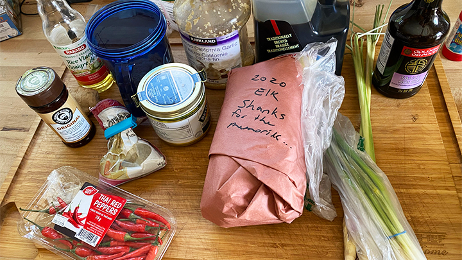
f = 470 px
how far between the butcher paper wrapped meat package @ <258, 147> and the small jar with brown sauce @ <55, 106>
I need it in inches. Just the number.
12.2
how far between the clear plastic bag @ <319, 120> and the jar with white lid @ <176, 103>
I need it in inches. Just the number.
8.3
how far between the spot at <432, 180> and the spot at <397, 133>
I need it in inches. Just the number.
3.6
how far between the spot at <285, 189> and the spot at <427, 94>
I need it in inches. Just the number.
13.1
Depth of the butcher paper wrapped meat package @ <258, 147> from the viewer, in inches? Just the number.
24.4
